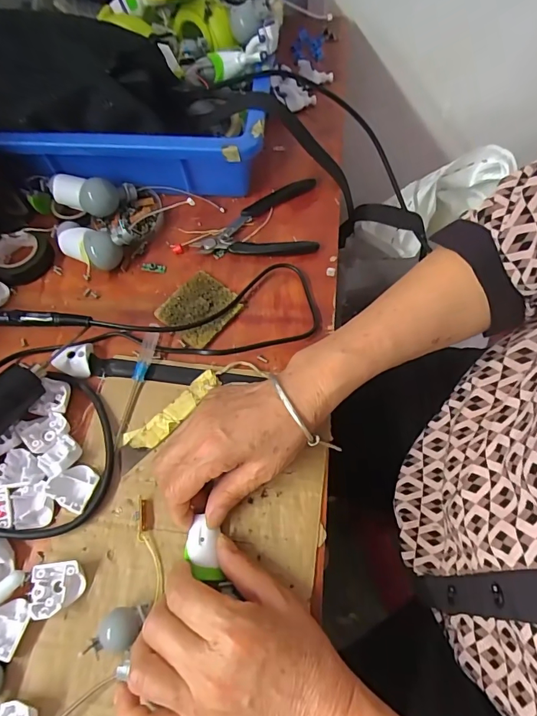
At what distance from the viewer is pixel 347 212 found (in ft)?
1.709

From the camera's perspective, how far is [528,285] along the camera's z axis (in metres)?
0.294

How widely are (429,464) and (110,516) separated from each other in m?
0.264

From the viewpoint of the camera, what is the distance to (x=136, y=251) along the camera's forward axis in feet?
1.447

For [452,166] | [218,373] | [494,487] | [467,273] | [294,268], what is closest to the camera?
[494,487]

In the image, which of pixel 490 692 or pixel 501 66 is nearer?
pixel 490 692

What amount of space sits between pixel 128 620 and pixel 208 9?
0.622m

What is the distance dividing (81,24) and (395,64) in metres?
0.470

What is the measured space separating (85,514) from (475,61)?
84.8cm

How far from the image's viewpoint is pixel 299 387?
30.1cm

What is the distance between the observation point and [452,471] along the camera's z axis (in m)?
0.322

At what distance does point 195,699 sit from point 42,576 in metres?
0.138

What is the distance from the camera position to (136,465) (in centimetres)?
34.2

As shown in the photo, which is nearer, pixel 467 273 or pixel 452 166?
pixel 467 273

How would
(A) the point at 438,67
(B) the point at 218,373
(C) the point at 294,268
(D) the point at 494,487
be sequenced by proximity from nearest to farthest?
1. (D) the point at 494,487
2. (B) the point at 218,373
3. (C) the point at 294,268
4. (A) the point at 438,67

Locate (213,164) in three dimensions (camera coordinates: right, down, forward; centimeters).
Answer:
(-5.2, -18.4, 41.6)

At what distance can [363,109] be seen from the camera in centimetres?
72.4

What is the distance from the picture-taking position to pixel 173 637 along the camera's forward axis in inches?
9.74

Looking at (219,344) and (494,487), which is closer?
(494,487)

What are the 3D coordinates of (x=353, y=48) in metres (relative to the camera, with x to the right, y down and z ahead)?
(0.122, -0.448, 0.632)

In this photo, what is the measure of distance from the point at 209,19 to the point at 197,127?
162 millimetres

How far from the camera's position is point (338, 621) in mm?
924

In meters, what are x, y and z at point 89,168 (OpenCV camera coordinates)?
(-0.182, -0.192, 0.445)
